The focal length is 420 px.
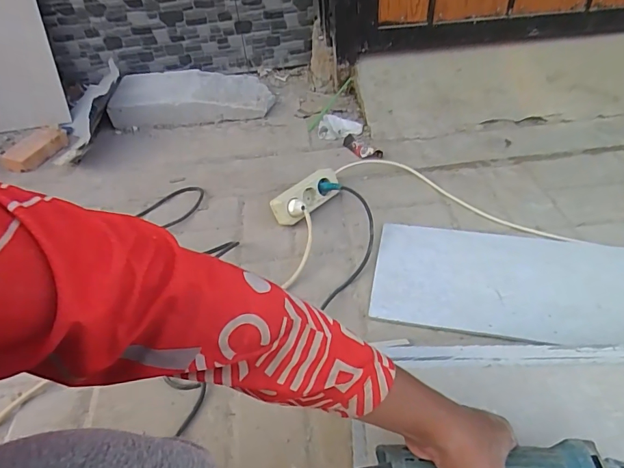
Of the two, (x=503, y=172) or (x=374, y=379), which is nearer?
(x=374, y=379)

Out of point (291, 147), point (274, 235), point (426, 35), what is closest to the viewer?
point (274, 235)

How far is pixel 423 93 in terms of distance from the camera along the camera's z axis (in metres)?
1.18

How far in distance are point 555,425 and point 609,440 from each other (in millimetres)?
53

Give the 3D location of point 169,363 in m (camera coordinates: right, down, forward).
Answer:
(-0.105, 0.095, 0.312)

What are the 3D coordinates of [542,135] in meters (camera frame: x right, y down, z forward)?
(0.578, -0.247, 1.067)

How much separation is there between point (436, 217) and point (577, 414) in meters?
0.46

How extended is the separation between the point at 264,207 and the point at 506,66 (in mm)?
832

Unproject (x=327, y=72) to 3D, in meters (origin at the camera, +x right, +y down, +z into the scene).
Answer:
(0.047, -0.488, 1.286)

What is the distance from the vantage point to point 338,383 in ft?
1.09

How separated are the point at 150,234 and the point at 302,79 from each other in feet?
3.91

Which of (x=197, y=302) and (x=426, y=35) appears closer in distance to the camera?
(x=197, y=302)

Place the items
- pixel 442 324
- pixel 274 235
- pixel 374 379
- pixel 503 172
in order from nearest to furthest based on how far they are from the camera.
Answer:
pixel 374 379, pixel 442 324, pixel 274 235, pixel 503 172

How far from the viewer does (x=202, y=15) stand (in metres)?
1.33

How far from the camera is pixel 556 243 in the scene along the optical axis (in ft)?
2.56

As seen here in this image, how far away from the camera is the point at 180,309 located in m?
0.30

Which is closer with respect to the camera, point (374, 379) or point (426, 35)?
point (374, 379)

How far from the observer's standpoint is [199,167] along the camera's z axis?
1082mm

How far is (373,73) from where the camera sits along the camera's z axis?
1231 millimetres

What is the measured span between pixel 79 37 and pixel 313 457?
1402 mm

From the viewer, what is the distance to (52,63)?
4.393 ft

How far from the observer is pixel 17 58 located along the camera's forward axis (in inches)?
52.64

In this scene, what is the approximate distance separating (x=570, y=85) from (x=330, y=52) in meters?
0.68
